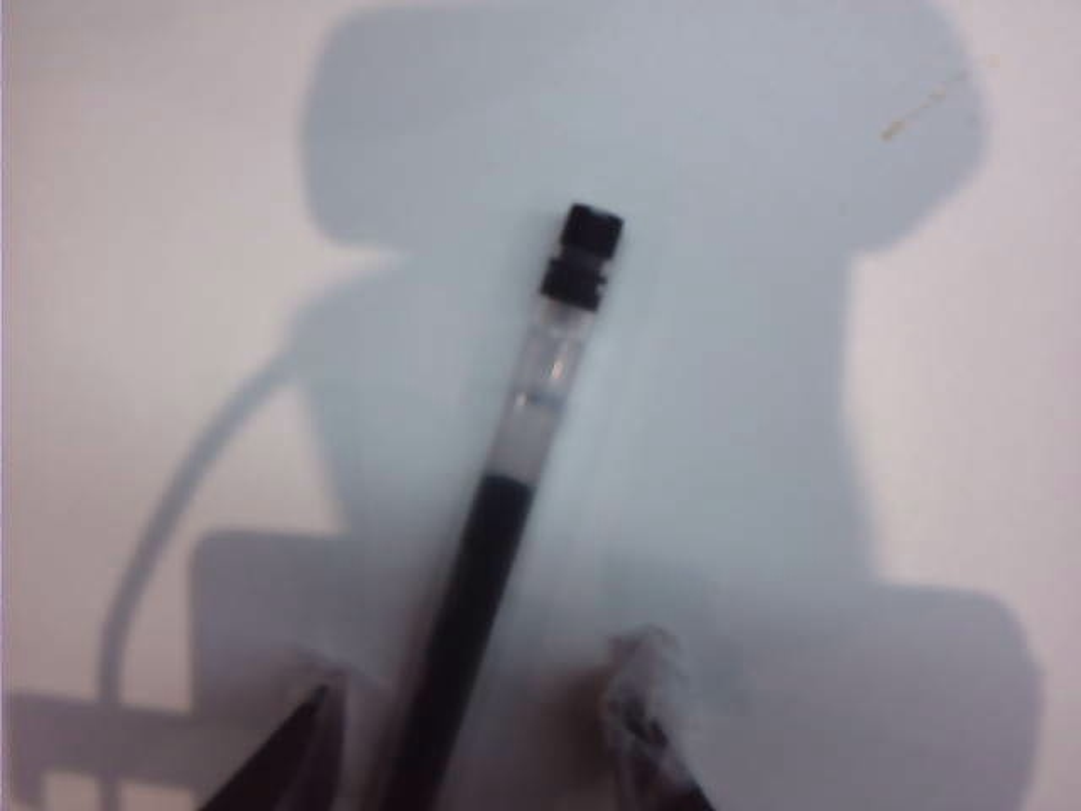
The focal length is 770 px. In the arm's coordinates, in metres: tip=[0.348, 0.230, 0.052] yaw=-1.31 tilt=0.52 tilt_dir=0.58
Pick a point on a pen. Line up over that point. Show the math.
Pen: at (509, 509)
Going straight down, the gripper lands at: (493, 679)
Error right in the image ≈ 0.002 m
Error up in the image ≈ 0.023 m
Image right, in the arm's axes = (cos(yaw), sin(yaw)) = (cos(-1.31), sin(-1.31)) = (0.258, -0.966)
Image up, in the arm's axes = (-sin(yaw), cos(yaw)) = (0.966, 0.258)
Move = error right × image right + error up × image up = 0.002 × (0.258, -0.966) + 0.023 × (0.966, 0.258) = (0.023, 0.004) m
Goal = tip + move = (0.348, 0.230) + (0.023, 0.004) = (0.371, 0.234) m
Distance to move = √(0.023² + 0.004²) = 0.023 m
Lined up before moving (within 0.02 m)? 0.023 ≥ 0.02, so no
